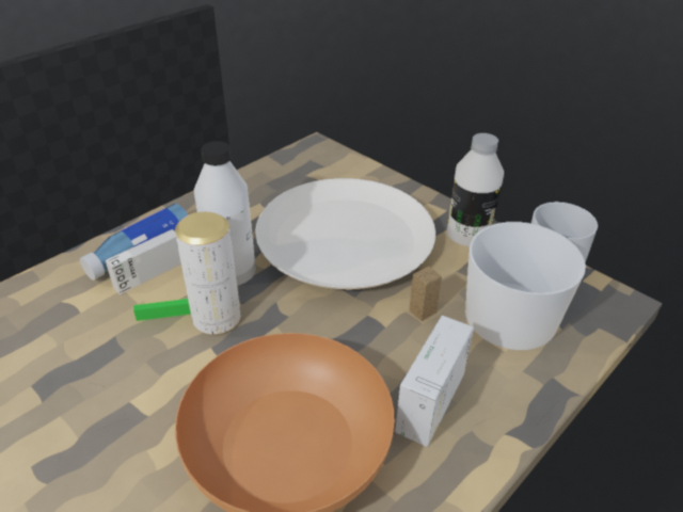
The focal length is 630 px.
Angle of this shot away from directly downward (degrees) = 50°
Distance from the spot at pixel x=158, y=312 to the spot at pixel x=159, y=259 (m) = 0.078 m
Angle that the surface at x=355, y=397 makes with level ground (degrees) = 39°
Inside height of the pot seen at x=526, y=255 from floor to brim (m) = 0.084 m
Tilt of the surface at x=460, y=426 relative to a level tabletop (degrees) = 0°
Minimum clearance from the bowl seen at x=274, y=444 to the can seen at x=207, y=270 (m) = 0.065 m
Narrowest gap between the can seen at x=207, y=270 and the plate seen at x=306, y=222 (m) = 0.063 m
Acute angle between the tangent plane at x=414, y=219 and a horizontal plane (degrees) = 32°
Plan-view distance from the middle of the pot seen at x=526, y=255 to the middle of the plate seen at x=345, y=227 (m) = 0.231 m
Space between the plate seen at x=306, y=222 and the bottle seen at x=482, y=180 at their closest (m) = 0.024 m
